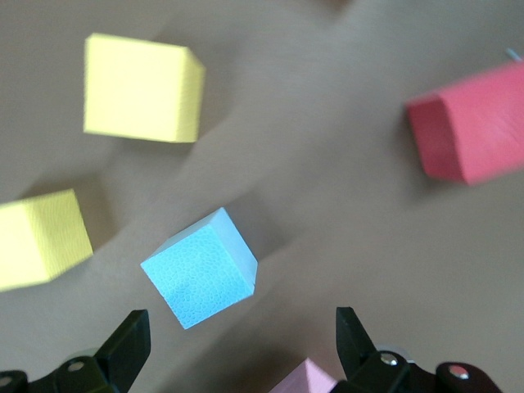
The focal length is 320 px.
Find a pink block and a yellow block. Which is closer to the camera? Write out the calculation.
Pink block: at (468, 123), depth: about 19.8 cm
Yellow block: at (44, 241), depth: about 23.2 cm
Depths: 19.8 < 23.2
Closer to the camera: pink block
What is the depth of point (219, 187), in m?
0.27
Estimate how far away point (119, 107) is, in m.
0.20
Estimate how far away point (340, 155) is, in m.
0.26
